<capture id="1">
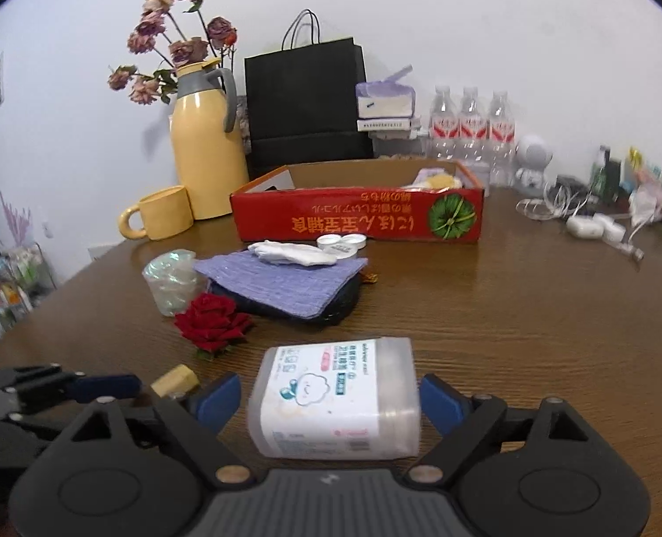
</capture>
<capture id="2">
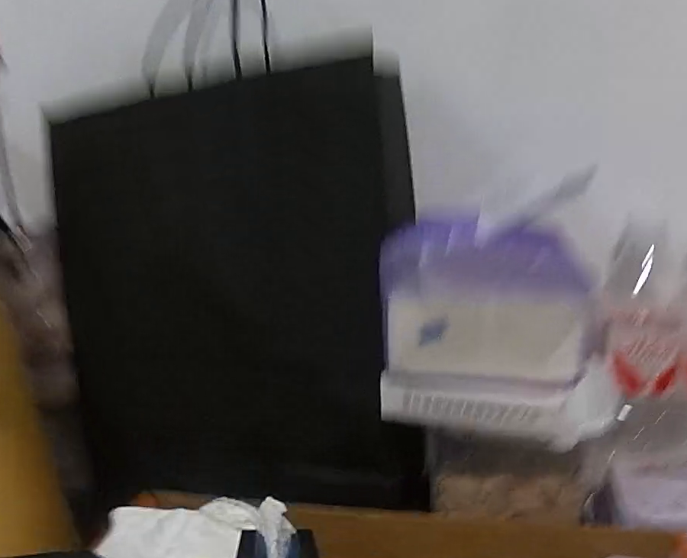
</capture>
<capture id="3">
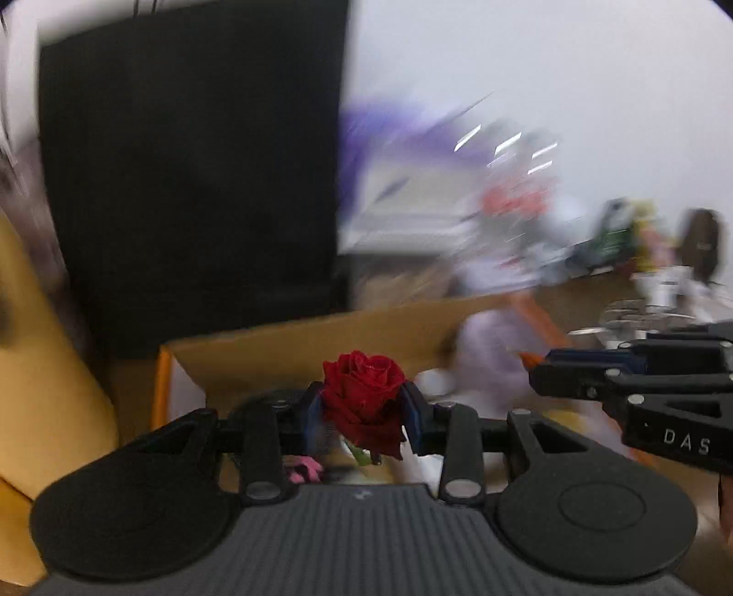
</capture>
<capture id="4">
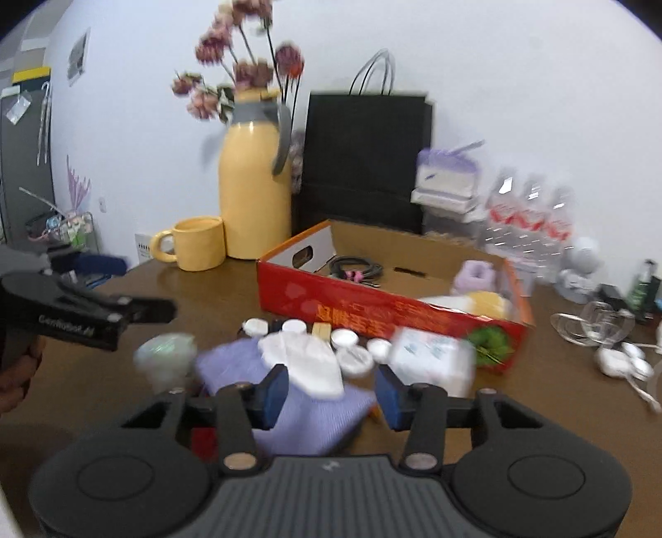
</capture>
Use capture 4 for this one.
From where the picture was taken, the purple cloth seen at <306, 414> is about 0.224 m away.
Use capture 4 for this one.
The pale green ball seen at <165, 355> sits 0.239 m from the camera.
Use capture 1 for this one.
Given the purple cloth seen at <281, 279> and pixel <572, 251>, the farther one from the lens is pixel <572, 251>.
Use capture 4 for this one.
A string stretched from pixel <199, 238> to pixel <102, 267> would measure 0.268 m.
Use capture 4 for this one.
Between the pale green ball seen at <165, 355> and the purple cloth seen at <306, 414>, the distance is 0.133 m.
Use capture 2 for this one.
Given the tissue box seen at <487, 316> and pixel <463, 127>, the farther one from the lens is pixel <463, 127>.
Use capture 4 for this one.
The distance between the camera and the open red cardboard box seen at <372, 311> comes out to 0.337 m.
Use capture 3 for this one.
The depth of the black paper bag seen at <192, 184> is 0.219 m.
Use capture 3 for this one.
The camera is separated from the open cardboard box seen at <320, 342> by 0.275 m.
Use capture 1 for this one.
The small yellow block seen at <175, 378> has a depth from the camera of 0.199 m.
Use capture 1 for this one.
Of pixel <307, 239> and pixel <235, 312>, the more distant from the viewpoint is pixel <307, 239>.
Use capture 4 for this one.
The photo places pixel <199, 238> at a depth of 0.477 m.
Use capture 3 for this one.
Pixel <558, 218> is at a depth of 0.422 m.
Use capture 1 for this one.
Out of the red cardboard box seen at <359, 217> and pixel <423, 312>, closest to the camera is pixel <423, 312>.
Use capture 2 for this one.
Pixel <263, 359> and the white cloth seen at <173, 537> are 0.204 m apart.
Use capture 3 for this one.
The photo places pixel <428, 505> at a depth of 0.056 m.
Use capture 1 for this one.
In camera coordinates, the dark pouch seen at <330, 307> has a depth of 0.262 m.
